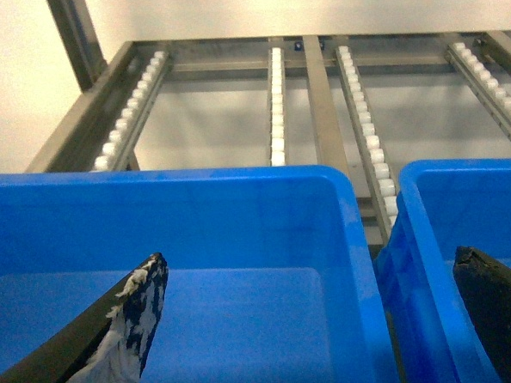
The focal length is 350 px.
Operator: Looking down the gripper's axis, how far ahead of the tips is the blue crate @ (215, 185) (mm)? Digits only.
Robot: 198
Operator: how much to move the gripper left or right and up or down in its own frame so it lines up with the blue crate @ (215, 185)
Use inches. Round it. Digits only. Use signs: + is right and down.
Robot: -3, 4
